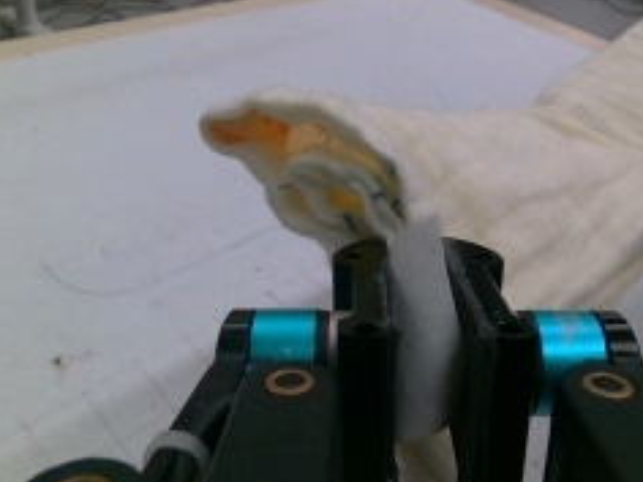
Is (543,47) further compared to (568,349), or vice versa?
(543,47)

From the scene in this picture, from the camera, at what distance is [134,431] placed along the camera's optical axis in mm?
193

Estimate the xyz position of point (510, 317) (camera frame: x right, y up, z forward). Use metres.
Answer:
(0.026, -0.010, 0.079)

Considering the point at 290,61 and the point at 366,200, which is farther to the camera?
the point at 290,61

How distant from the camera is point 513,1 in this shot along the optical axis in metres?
2.746

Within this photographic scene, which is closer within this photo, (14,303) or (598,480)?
(598,480)

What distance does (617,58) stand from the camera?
0.239 m

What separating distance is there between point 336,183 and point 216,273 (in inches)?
5.45

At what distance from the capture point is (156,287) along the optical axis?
9.59 inches

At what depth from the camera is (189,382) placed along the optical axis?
20.9cm

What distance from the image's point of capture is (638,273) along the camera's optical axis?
174 millimetres

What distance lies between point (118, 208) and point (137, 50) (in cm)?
18.1

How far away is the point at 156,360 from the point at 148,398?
1.7 centimetres

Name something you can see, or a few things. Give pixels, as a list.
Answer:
- cloth [538, 191]

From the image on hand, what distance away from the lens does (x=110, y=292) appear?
0.239 metres

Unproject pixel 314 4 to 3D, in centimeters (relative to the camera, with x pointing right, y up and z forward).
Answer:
(-0.5, 20.8, 52.6)

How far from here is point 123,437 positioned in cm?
19.1

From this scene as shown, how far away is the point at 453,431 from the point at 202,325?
15.6 cm
